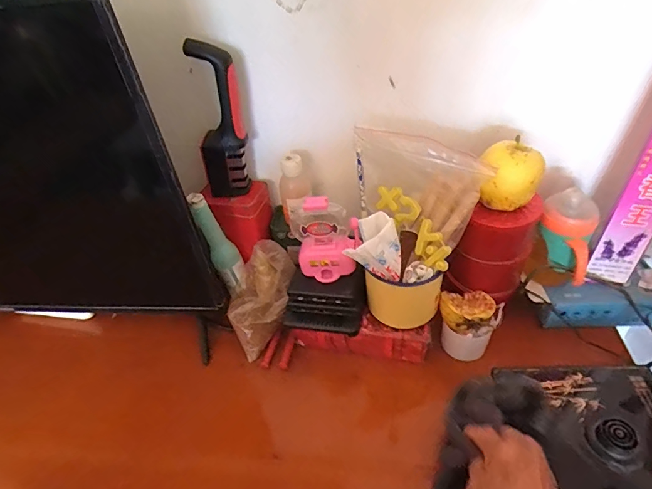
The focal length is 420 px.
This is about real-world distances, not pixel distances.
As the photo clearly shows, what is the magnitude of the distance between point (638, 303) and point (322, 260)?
42.8cm

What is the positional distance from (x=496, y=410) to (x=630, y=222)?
0.317 meters

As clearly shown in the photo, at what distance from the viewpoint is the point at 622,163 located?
0.567 meters

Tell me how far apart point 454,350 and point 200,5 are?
1.802ft

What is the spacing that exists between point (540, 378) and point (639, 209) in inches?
9.69

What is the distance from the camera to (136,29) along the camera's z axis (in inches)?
16.07

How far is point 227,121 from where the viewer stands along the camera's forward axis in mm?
545

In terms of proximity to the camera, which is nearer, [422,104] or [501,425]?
[501,425]

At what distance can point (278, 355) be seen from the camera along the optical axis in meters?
0.589

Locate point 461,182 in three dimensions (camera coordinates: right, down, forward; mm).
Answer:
(161, -73, 493)

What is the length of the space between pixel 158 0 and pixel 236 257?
332 mm

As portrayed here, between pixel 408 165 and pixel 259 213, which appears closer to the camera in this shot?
pixel 408 165

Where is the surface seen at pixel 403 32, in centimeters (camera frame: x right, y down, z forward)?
(9.8, -26.9, 52.6)

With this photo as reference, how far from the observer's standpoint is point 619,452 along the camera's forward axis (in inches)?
16.60

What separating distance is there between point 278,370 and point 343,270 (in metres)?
0.175

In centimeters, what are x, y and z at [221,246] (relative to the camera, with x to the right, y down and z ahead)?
(-15.1, 0.3, 60.2)

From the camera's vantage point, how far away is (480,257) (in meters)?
0.553

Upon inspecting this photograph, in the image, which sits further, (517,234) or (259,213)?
(259,213)

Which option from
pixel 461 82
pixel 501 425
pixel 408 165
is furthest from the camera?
pixel 461 82

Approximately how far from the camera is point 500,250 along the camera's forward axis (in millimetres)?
543

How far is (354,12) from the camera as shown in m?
0.499

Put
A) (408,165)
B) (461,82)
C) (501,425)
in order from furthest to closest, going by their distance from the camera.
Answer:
(461,82) > (408,165) > (501,425)

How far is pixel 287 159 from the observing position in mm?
583
